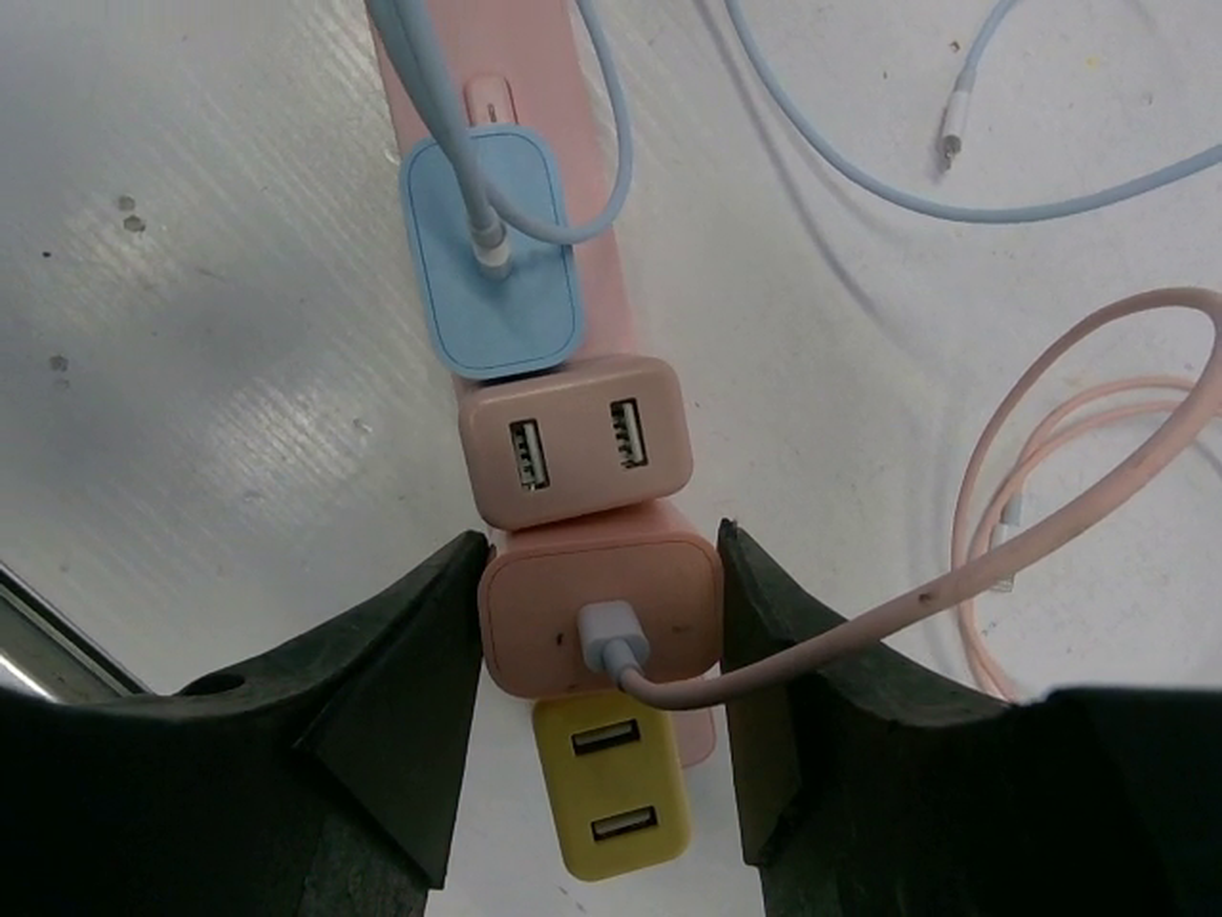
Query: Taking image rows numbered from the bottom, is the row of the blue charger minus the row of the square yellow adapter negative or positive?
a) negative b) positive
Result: b
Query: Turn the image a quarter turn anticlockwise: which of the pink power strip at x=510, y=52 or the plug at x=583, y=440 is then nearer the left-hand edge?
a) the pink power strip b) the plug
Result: a
